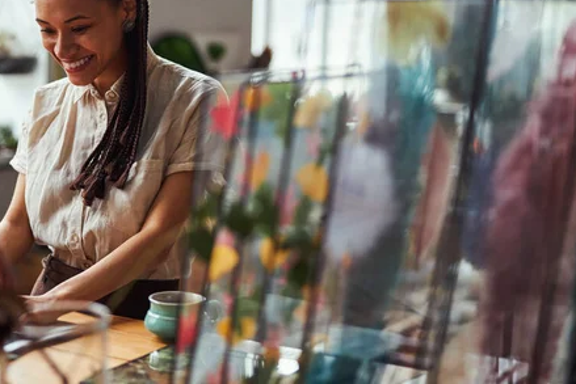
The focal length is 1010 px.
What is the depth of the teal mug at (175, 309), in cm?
164.5
